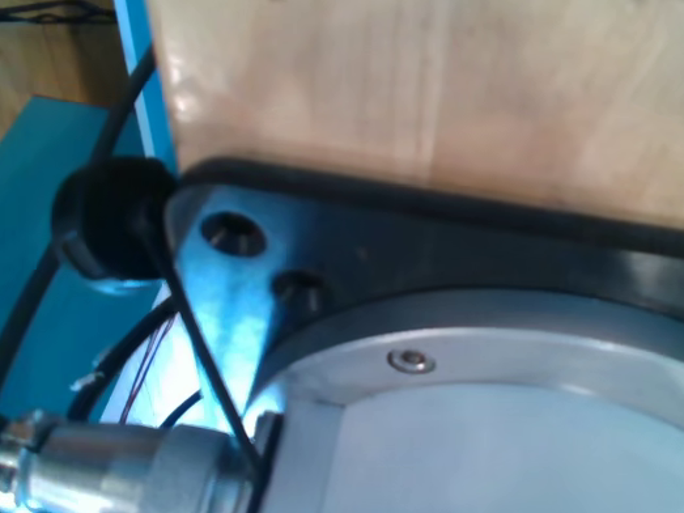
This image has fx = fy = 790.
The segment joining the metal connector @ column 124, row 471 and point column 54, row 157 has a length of 127.1 cm.
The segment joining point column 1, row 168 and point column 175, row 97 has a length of 130.5 cm.
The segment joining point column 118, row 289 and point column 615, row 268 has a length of 9.3 cm.
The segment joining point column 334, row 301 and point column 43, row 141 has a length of 131.8 cm.
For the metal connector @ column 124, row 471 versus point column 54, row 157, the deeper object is point column 54, row 157.
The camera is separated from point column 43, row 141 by 135.2 cm.
